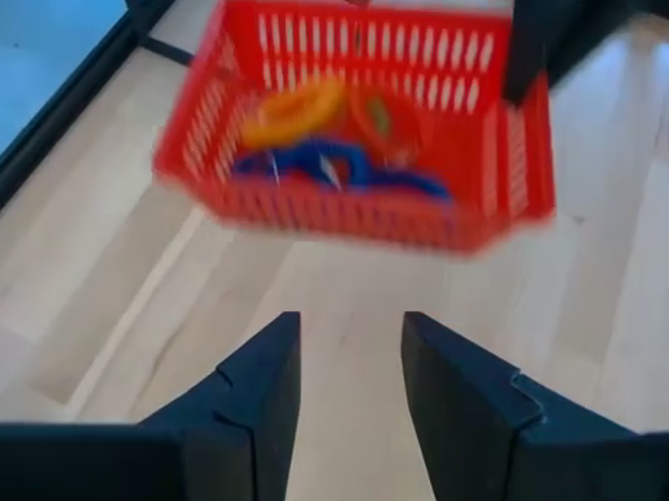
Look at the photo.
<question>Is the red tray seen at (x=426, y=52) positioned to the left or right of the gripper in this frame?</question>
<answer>Right</answer>
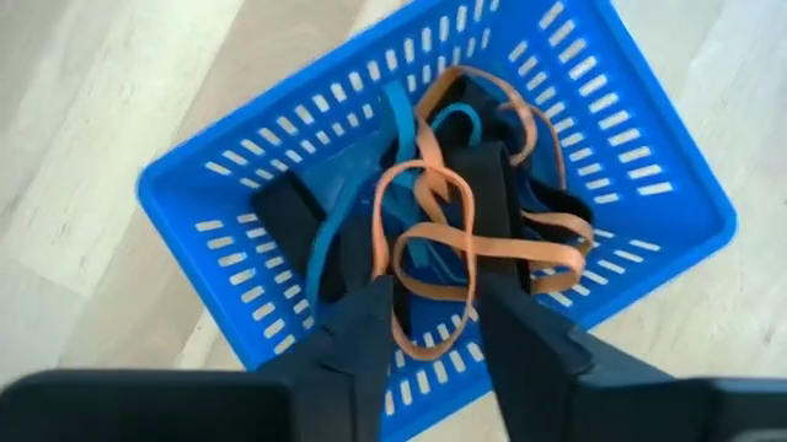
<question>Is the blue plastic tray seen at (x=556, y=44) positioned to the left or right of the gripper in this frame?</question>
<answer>Right</answer>
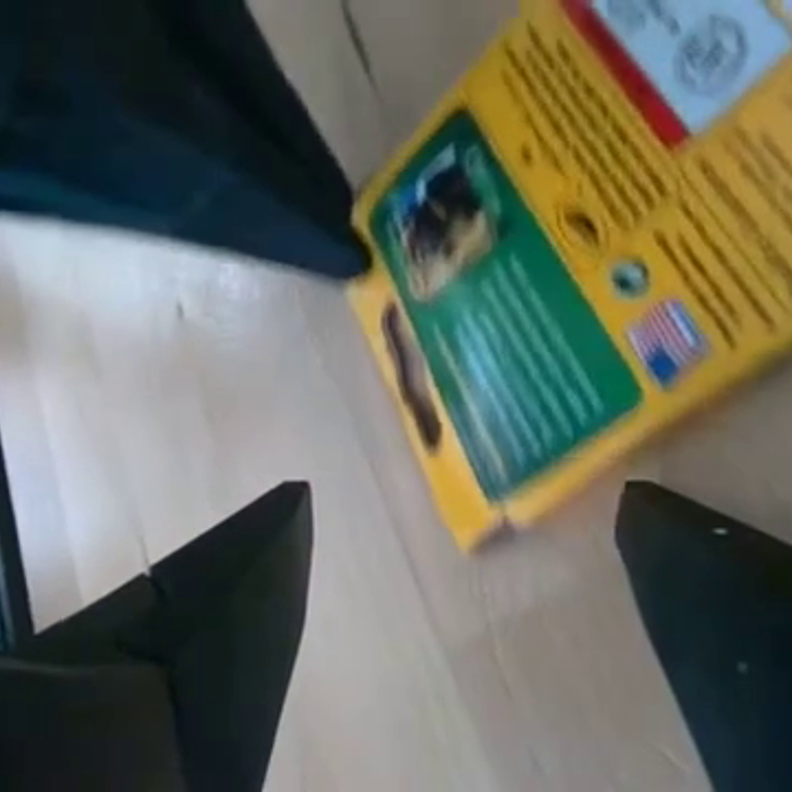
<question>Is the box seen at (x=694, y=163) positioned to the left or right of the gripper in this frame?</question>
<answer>Right</answer>
